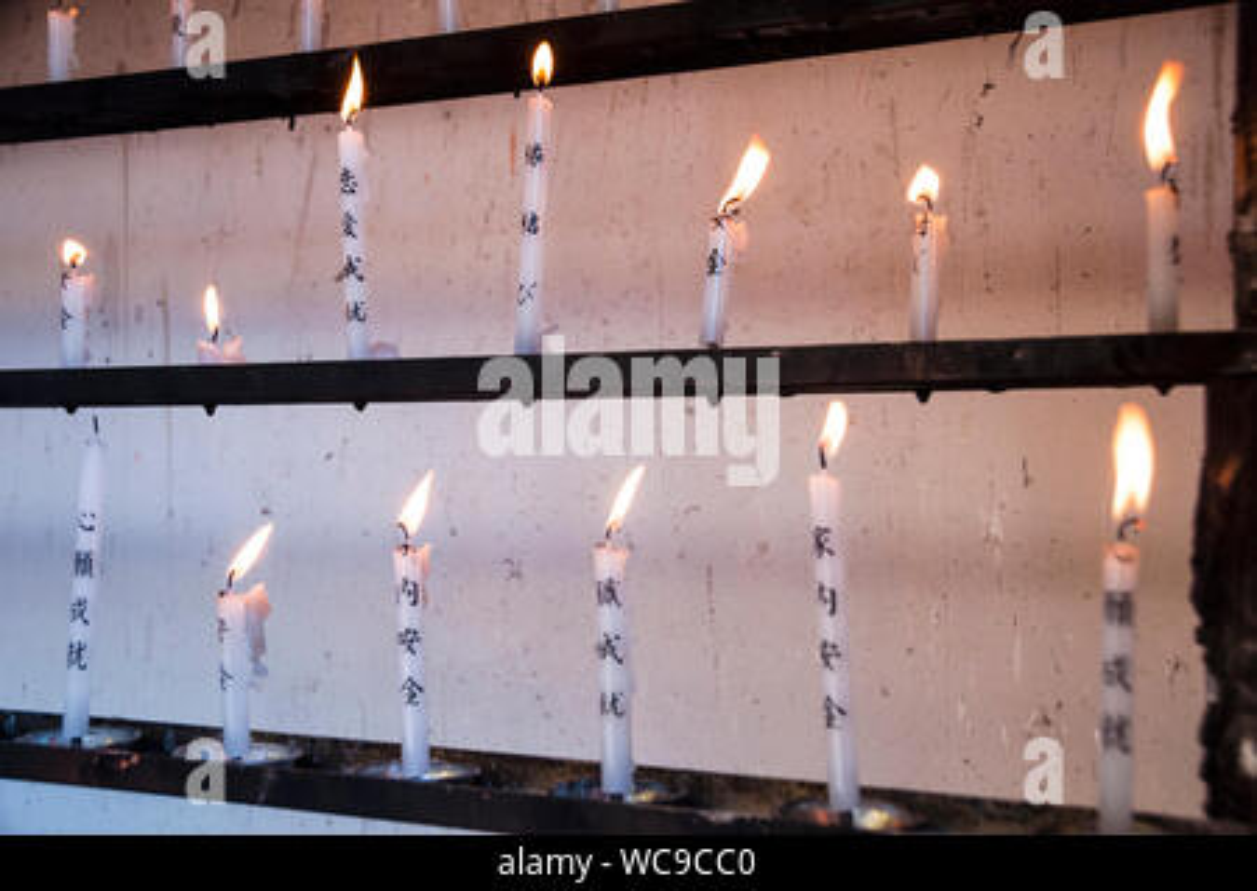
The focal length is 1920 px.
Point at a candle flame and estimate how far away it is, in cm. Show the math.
Pixel: (1132, 465)
Opposite edges: (1129, 518), (1135, 406)
Span in pixels = sqrt((1135 - 1129)**2 + (518 - 406)**2) = 112 px
Real span ~ 3.7 cm
Depth = focal length * real span / span in pixels = 1920 * 3.7 / 112 = 63.4 cm
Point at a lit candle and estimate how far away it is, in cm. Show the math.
Pixel: (1124, 618)
Opposite edges: (1113, 830), (1135, 406)
Span in pixels = sqrt((1135 - 1113)**2 + (830 - 406)**2) = 425 px
Real span ~ 13.8 cm
Depth = focal length * real span / span in pixels = 1920 * 13.8 / 425 = 62.3 cm
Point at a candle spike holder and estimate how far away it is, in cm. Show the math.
Pixel: (423, 777)
Opposite edges: (356, 772), (479, 772)
Span in pixels = 479 - 356 = 123 px
Real span ~ 4.5 cm
Depth = focal length * real span / span in pixels = 1920 * 4.5 / 123 = 70.2 cm
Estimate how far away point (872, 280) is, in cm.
80.2
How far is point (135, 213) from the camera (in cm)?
95.0
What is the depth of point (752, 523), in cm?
82.5
